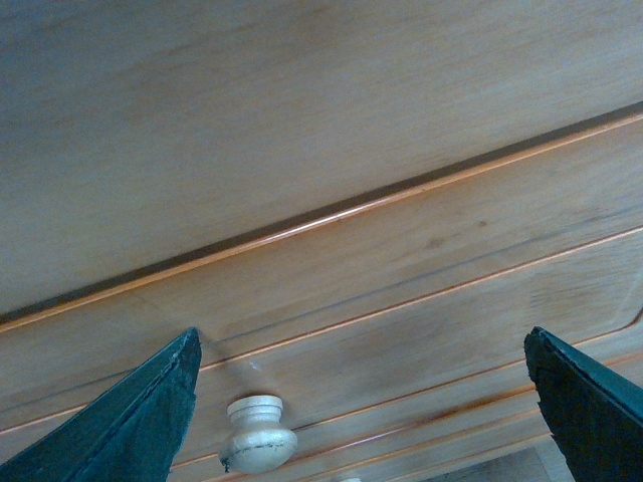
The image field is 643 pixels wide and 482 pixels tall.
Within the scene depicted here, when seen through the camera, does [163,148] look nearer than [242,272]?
Yes

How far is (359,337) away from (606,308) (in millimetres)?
93

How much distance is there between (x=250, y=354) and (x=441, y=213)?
0.220ft

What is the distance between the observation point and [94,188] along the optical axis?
0.067 meters

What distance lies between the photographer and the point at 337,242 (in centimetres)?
8.7

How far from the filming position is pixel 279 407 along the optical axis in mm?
140

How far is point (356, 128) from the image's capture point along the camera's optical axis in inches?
2.71

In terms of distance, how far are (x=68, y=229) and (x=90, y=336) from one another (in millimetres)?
35

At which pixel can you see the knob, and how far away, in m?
[259, 434], 0.127 m

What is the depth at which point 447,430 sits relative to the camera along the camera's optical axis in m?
0.217

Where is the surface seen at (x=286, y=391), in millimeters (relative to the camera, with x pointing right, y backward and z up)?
(-12, -137, -50)

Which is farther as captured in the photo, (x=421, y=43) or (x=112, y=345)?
(x=112, y=345)

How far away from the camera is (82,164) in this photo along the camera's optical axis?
6.4cm

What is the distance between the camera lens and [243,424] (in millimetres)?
131

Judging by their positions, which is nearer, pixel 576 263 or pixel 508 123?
pixel 508 123

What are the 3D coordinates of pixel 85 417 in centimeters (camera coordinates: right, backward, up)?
(-4.1, -6.9, -3.0)

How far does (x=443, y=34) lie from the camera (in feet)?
0.197

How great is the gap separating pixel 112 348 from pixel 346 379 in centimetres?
7.6
